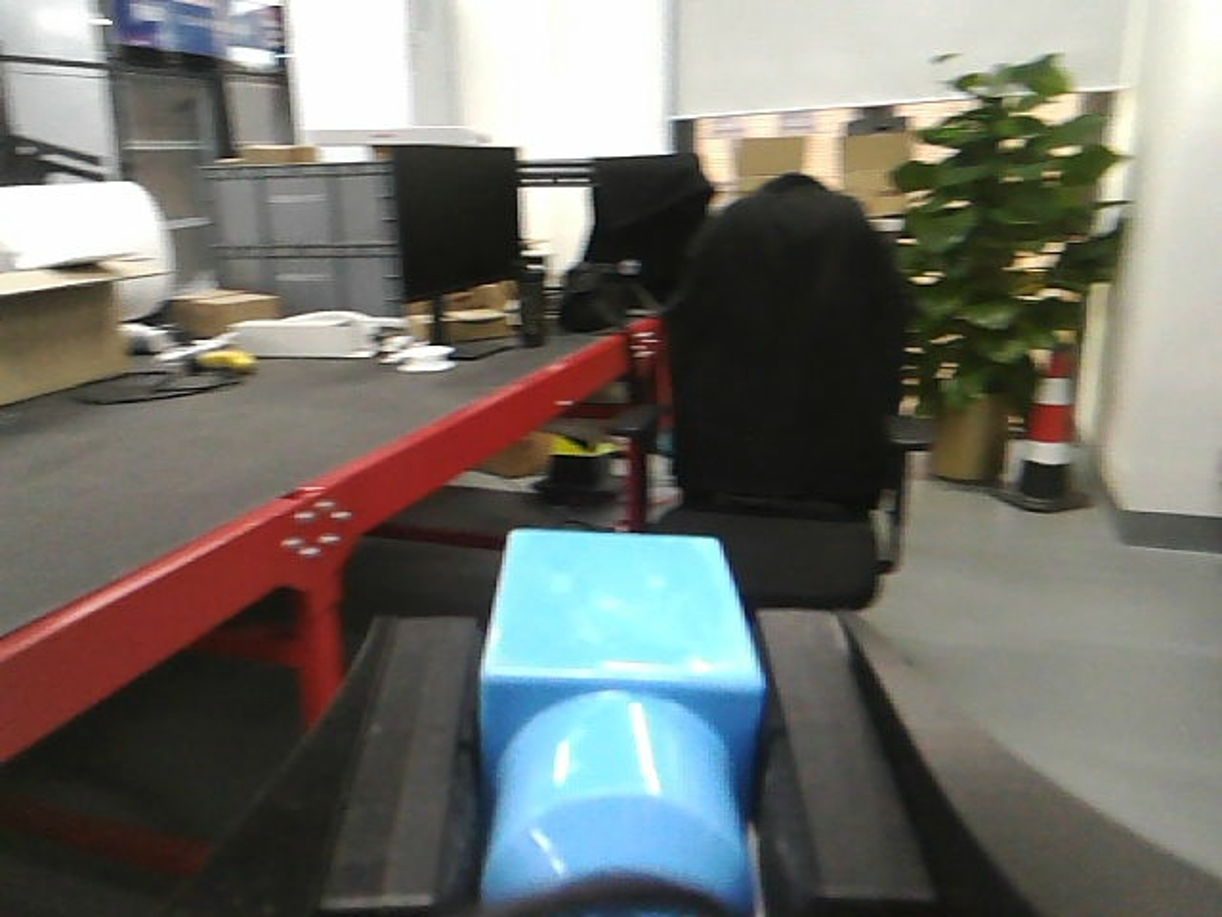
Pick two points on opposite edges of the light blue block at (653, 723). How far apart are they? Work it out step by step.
True span ≈ 2.9 cm
Endpoints: (478, 723), (764, 723)
Span in the image = 764 - 478 = 286 px
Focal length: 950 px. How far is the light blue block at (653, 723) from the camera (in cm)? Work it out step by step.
Distance from the camera = focal length · true span / span in the image = 950 · 2.9 / 286 = 9.6 cm
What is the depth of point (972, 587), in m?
2.576
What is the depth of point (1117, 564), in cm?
266.3
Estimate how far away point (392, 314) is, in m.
2.420
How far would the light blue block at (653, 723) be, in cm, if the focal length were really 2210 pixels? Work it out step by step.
Distance from the camera = focal length · true span / span in the image = 2210 · 2.9 / 286 = 22.4 cm
